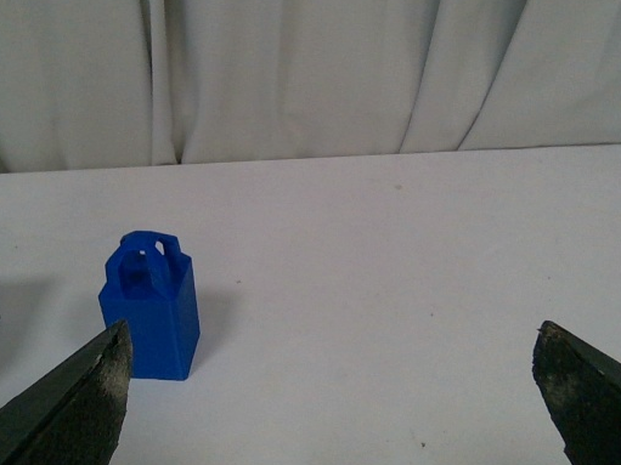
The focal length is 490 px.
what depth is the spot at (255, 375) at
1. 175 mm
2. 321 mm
2.
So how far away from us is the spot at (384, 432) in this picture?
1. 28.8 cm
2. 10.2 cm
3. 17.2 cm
1.
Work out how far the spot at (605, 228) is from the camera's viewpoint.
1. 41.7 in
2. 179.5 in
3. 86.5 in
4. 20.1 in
4.
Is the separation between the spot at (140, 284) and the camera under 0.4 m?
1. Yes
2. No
1.
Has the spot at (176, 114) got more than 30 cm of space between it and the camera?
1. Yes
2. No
1.
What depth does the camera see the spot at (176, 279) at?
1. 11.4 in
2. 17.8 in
1.
